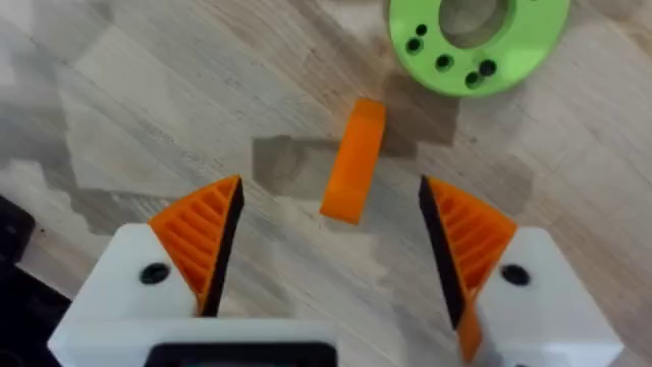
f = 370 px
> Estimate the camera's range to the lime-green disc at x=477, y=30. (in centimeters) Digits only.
21.5
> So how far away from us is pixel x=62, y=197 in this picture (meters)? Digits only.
0.309
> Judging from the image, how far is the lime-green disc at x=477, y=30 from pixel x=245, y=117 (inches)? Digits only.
6.2
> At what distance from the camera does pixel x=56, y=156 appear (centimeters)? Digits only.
29.3
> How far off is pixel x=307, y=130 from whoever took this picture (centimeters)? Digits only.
25.6
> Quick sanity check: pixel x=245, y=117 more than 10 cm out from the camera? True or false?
True.
